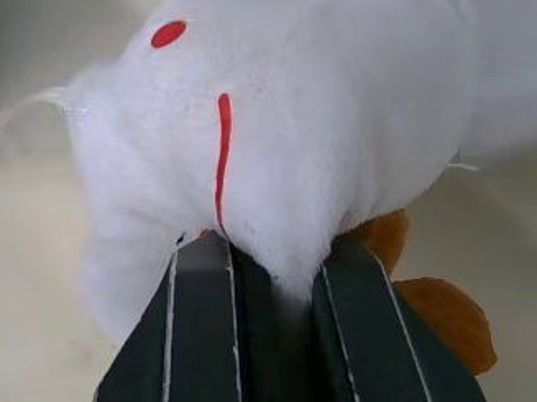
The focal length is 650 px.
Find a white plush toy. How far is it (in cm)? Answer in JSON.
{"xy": [288, 135], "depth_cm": 7.9}
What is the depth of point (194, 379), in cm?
6.2
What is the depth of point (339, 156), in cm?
7.8
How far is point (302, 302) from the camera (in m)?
0.076
